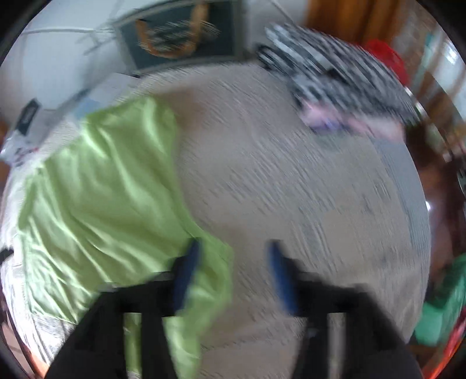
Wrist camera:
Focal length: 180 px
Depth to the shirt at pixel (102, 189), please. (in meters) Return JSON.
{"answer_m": 0.227}
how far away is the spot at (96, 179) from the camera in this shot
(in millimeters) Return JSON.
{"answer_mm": 234}
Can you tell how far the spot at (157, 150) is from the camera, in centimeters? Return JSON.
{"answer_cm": 24.2}
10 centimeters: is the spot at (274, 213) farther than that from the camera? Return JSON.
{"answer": true}
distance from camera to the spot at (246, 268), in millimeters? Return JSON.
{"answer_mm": 186}
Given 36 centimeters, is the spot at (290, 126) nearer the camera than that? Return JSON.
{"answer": true}
